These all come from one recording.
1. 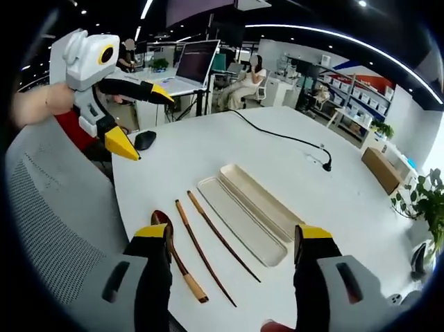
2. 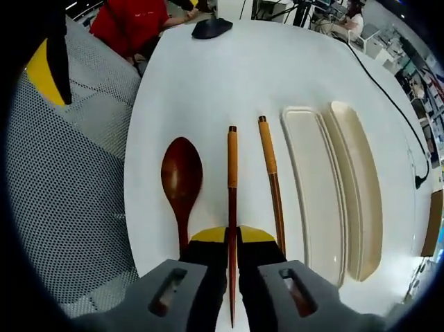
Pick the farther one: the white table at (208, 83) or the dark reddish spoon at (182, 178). The white table
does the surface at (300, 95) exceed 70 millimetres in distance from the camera Yes
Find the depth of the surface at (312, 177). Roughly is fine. 134 millimetres
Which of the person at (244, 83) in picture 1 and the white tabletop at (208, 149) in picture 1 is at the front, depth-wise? The white tabletop
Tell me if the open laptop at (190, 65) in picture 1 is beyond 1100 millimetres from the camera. No
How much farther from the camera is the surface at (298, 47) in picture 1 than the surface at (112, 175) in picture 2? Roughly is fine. 3536 millimetres
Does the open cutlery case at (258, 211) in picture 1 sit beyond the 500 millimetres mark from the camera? No
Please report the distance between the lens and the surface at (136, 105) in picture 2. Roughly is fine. 163 millimetres
